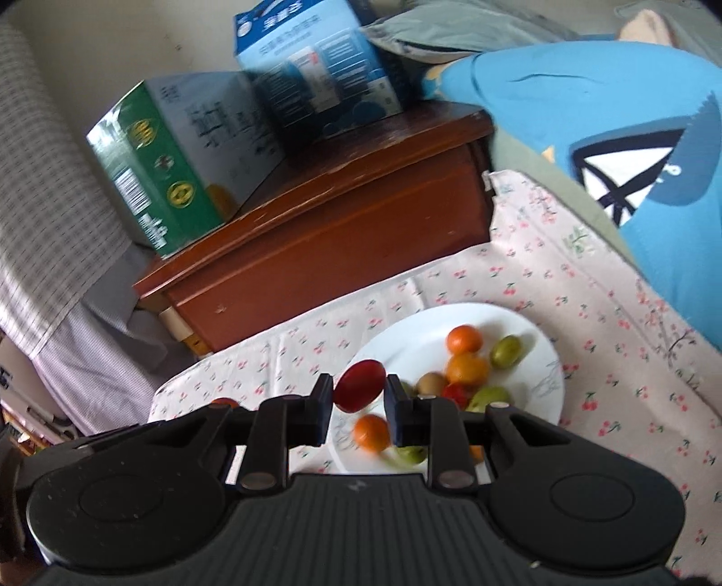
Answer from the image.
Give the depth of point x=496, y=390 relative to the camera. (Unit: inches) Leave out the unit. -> 9.0
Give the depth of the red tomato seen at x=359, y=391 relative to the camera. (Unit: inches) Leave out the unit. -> 5.4
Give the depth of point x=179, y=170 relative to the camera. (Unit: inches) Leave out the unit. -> 12.1
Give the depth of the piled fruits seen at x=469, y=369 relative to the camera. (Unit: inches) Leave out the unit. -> 9.8
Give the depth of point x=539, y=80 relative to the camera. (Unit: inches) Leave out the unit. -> 7.0
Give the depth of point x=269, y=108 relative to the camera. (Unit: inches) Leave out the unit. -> 20.5
